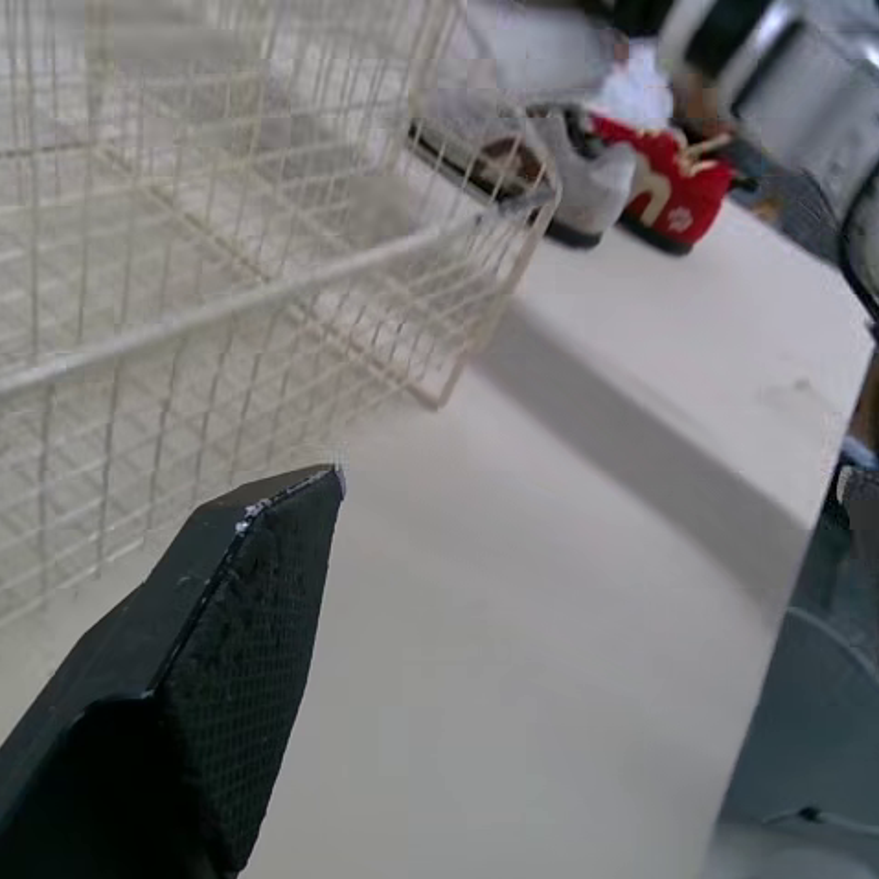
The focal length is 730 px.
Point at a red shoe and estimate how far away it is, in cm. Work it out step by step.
Pixel: (679, 188)
Edge pixels: (647, 240), (665, 129)
Size in the image = √((665 − 647)² + (240 − 129)²) = 112 px
True size ≈ 7.9 cm
Distance = focal length × true size / size in the image = 730 × 7.9 / 112 = 51.5 cm
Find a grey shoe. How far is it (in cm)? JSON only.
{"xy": [602, 182], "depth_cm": 45.0}
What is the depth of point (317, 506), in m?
0.089
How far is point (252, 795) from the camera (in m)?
0.071
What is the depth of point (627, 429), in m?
0.363
